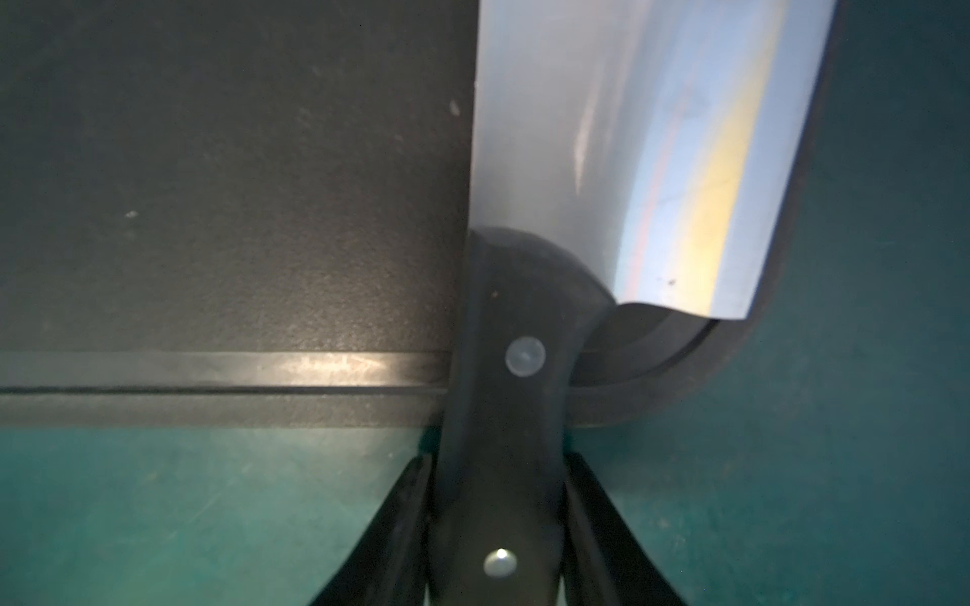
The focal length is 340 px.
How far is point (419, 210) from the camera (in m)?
0.077
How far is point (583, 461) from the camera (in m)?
0.089
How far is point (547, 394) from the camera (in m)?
0.071
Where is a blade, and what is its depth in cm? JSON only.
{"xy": [678, 127], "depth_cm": 6.8}
